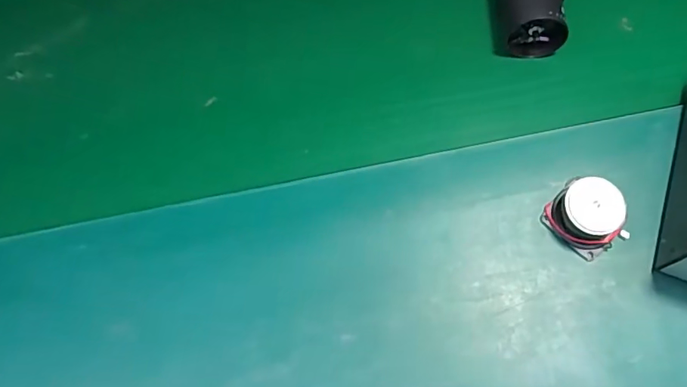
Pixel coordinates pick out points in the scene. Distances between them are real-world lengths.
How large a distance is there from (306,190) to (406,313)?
118 mm

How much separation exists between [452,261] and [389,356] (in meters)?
0.080

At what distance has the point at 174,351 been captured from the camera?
0.388 meters

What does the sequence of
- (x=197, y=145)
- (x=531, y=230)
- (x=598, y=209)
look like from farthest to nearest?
(x=197, y=145) → (x=531, y=230) → (x=598, y=209)

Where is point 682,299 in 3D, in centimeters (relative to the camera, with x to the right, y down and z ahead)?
(24.6, 7.8, 33.9)

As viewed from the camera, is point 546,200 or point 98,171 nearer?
point 546,200

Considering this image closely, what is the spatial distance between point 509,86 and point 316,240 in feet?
0.718

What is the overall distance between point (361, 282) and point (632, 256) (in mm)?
207

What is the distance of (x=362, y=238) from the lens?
384 millimetres

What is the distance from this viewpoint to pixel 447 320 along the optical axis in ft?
1.189

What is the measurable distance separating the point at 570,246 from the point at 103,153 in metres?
0.410

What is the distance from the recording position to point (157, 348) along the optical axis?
1.284ft

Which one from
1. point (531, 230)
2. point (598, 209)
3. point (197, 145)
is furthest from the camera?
point (197, 145)

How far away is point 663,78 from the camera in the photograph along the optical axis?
0.404m

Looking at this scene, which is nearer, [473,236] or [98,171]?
[473,236]

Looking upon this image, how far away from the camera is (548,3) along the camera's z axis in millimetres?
402

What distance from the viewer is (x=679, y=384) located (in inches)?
12.70

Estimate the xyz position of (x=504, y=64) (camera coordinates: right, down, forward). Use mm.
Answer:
(148, -119, 447)

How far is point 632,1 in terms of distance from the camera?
455 mm

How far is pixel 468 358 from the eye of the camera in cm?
35.5

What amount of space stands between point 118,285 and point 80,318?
0.101 ft

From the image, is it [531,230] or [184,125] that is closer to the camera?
[531,230]

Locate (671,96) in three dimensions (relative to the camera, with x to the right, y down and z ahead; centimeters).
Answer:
(28.4, -8.4, 39.7)
